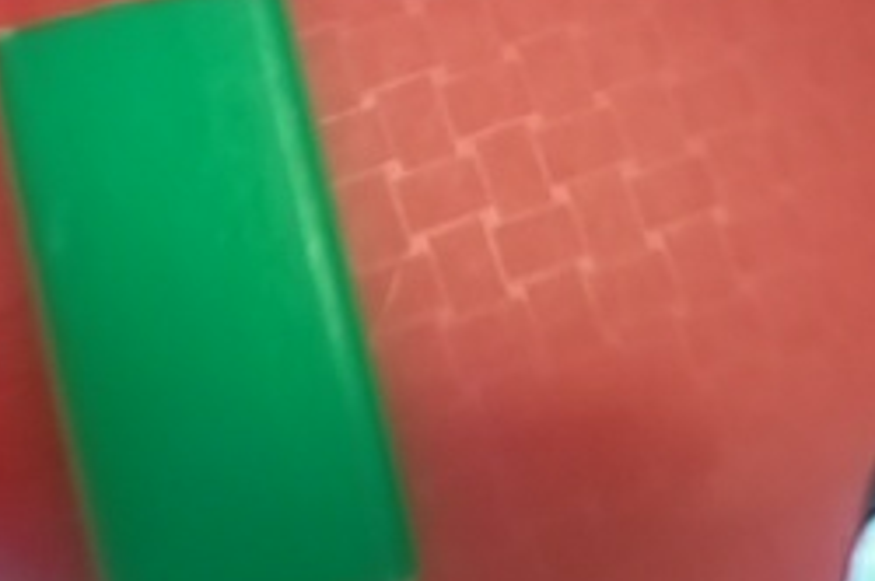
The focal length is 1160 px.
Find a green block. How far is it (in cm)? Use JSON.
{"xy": [204, 337], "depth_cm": 10.7}
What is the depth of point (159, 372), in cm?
10.6
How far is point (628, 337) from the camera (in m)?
0.13
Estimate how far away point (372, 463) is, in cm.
10.7
